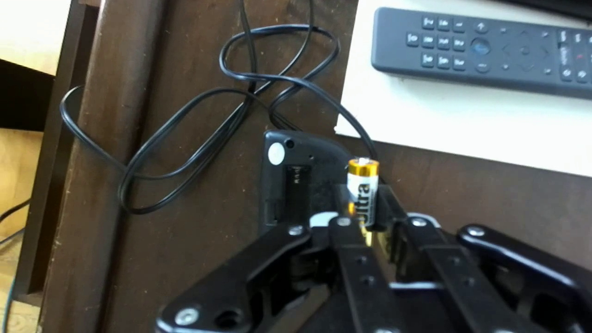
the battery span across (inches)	0.5
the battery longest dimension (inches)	1.1
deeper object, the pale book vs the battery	pale book
